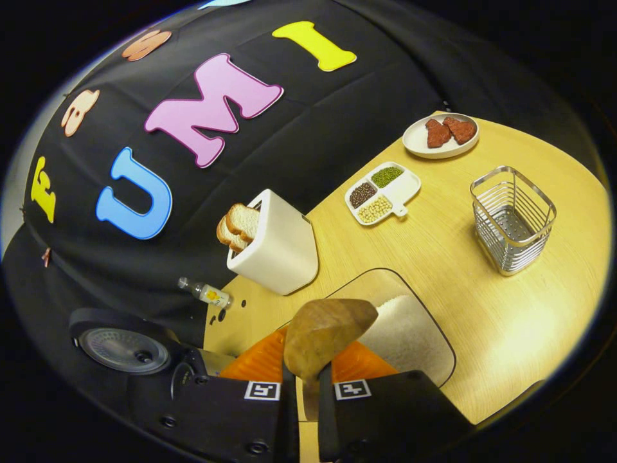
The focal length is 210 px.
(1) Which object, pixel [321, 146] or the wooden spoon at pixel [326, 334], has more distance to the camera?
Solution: pixel [321, 146]
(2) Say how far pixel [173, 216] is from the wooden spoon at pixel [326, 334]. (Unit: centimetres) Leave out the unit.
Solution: 68.6
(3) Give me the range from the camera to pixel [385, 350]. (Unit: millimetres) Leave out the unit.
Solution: 215
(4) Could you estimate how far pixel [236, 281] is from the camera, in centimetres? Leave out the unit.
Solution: 68.7
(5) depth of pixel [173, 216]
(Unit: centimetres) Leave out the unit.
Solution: 58.0
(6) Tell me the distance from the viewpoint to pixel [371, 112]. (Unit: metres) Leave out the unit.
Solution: 0.562
